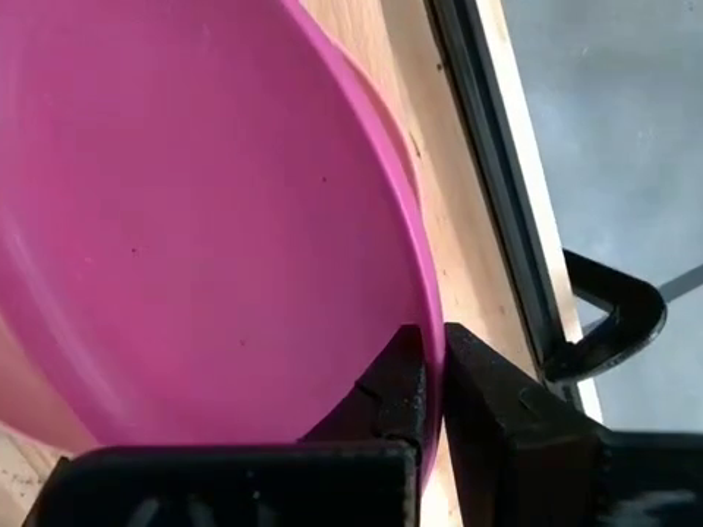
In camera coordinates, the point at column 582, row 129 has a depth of 1.220m.
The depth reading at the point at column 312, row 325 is 0.137m.
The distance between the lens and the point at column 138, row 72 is 0.136m.
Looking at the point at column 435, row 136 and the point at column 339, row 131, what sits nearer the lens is the point at column 339, row 131.
